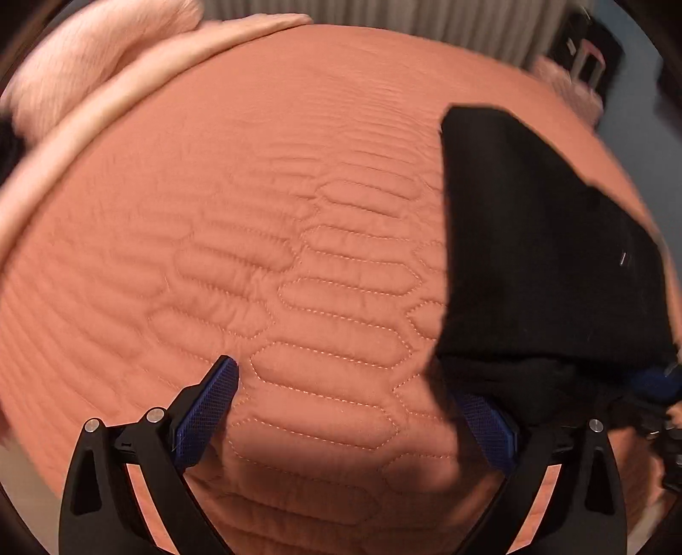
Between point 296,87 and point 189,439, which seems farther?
point 296,87

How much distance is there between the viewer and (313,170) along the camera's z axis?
14.8 cm

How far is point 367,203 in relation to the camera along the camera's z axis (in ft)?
0.445

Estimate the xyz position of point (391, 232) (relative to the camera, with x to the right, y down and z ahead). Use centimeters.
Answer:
(2.5, -2.7, 12.7)

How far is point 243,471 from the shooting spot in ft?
0.284

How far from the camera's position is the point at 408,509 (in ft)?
0.269

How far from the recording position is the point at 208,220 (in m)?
0.127

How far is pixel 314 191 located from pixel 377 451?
0.430 ft

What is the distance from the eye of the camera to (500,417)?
68 millimetres

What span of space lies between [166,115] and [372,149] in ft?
0.830

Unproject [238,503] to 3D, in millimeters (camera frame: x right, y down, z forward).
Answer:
(-44, 92, 79)

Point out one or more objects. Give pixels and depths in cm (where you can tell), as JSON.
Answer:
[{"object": "salmon quilted bedspread", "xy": [255, 213], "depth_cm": 13.0}, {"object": "pants", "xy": [532, 255]}]

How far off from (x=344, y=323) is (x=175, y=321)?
2.90 inches

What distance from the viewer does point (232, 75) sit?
26.6cm

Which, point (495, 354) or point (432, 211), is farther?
point (432, 211)

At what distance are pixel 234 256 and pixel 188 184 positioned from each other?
7.6 centimetres

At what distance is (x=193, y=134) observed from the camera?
17.7 cm

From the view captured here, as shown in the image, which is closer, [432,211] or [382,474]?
[382,474]
